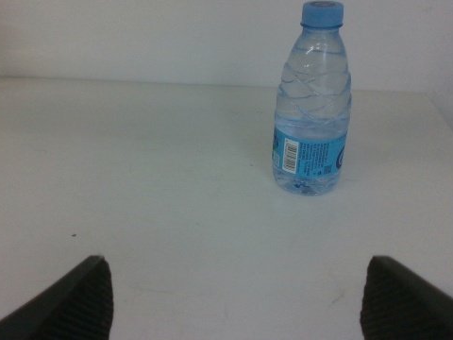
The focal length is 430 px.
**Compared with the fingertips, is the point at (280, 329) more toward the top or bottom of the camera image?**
bottom

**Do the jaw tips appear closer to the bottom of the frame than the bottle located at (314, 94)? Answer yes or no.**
yes

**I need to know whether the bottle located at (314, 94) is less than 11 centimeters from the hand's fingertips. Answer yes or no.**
no

